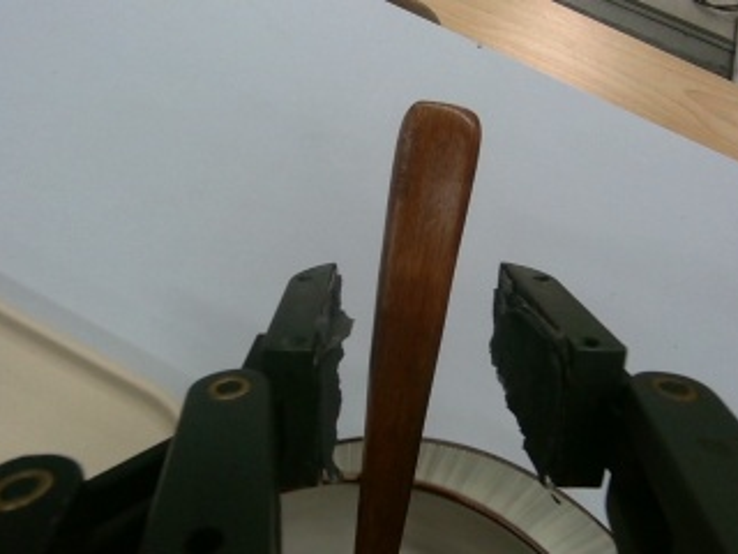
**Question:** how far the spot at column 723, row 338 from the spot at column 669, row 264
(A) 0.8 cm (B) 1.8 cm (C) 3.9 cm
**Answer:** C

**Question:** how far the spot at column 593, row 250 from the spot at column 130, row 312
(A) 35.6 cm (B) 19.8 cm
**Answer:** B

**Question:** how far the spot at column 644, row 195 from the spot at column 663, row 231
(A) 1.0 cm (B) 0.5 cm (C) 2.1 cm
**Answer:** C

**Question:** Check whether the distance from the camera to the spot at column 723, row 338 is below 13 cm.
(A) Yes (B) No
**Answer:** B

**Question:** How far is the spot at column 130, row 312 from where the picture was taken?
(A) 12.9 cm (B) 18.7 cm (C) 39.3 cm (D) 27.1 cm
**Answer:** B

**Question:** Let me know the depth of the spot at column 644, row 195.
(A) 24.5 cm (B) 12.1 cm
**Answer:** A

